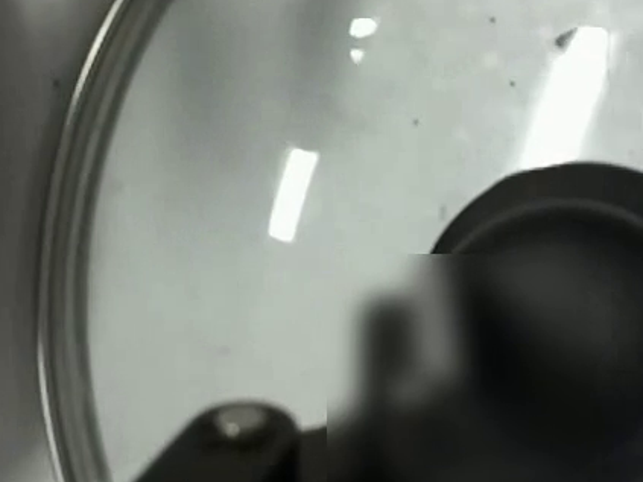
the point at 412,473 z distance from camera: 0.112 m
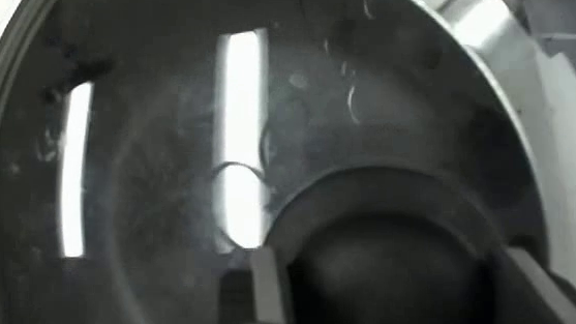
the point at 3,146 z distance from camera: 0.222 m
